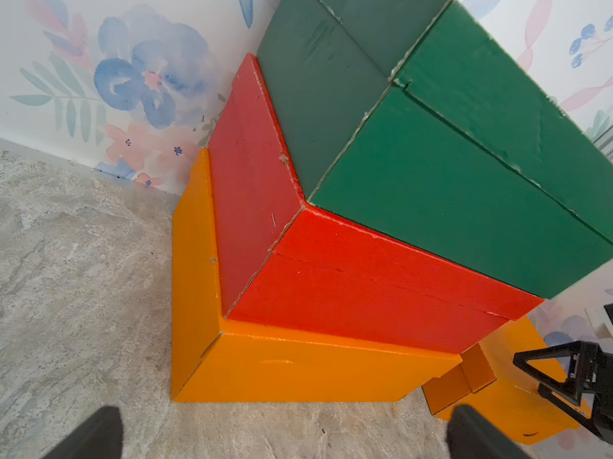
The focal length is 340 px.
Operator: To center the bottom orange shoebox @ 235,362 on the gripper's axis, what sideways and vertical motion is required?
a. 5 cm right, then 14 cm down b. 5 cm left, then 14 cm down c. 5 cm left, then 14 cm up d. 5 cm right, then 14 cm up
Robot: b
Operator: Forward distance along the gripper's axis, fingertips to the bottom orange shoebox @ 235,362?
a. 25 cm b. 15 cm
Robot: b
